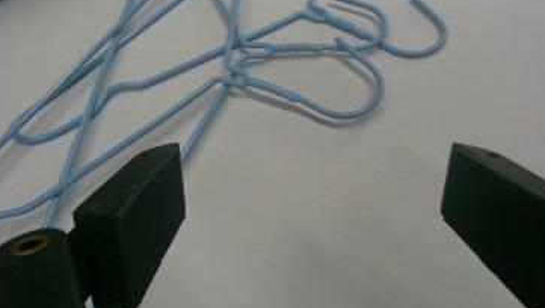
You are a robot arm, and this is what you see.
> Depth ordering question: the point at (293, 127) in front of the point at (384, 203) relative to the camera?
no
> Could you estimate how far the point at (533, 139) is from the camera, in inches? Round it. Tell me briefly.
About 7 in from the camera.
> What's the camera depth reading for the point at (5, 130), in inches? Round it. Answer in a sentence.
It's about 9 in away.
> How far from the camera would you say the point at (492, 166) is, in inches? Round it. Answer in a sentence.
I'd say 3 in.
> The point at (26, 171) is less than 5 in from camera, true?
no
